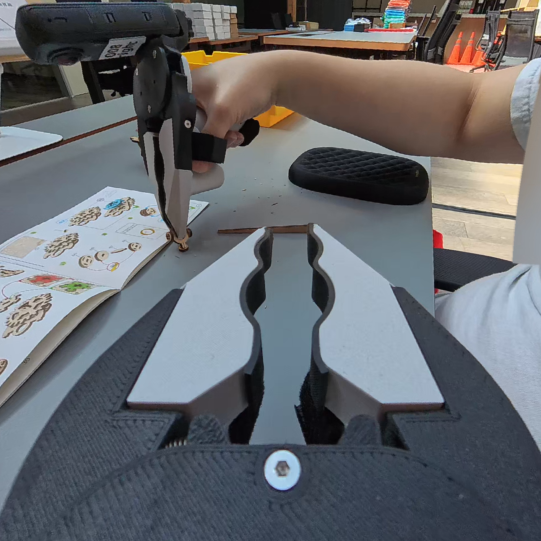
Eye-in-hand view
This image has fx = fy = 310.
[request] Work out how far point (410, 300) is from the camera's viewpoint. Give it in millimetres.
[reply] approx. 88 mm
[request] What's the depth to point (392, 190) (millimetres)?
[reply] approx. 353 mm
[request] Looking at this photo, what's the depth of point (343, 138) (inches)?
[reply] approx. 21.6 in
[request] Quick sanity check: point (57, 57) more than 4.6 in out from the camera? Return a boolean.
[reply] true
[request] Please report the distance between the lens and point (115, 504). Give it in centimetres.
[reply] approx. 5.0 cm
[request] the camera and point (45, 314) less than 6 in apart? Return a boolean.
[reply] false
